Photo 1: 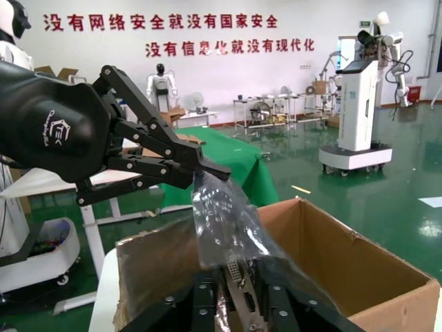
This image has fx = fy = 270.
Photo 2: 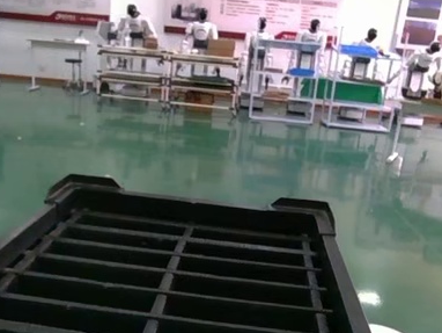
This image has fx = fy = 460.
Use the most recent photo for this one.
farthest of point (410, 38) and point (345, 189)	point (410, 38)
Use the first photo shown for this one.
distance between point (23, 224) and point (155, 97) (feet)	14.2
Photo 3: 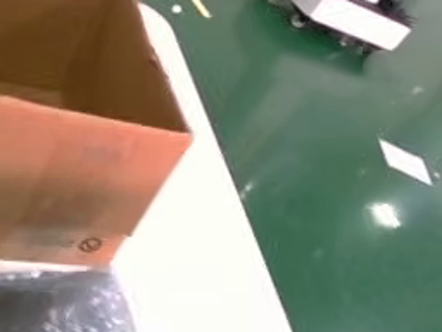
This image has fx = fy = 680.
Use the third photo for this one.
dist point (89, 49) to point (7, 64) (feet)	0.3
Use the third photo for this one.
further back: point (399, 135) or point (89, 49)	point (399, 135)
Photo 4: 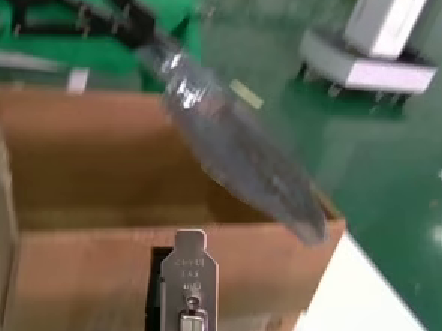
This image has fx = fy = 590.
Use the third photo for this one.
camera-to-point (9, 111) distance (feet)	1.4
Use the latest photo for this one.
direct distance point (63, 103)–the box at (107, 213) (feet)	0.5
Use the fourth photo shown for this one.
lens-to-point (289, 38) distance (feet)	13.8
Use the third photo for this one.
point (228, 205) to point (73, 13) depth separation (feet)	0.3
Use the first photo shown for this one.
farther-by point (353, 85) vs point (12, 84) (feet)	8.4
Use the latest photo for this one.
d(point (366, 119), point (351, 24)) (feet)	1.8
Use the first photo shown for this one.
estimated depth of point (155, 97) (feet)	18.4
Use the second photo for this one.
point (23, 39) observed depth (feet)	21.6
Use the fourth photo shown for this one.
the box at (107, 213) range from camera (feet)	2.4
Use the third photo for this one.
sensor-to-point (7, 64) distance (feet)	2.3
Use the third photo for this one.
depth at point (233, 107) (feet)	8.2
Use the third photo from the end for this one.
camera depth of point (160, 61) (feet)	19.9
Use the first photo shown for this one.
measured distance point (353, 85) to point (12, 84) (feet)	10.0
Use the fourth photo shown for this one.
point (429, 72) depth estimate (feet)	11.4
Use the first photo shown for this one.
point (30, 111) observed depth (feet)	0.6
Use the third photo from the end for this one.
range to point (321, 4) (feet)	20.6
